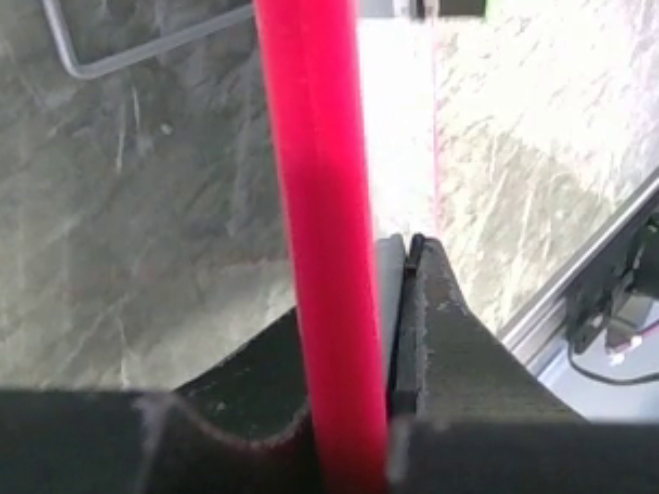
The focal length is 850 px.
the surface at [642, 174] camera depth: 63.7 cm
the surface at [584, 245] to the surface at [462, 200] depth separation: 14.1 cm
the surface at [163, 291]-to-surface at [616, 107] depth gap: 22.6 cm
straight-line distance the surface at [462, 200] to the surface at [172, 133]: 20.1 cm
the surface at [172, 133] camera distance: 31.1 cm
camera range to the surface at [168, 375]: 35.7 cm
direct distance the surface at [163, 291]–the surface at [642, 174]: 43.5 cm
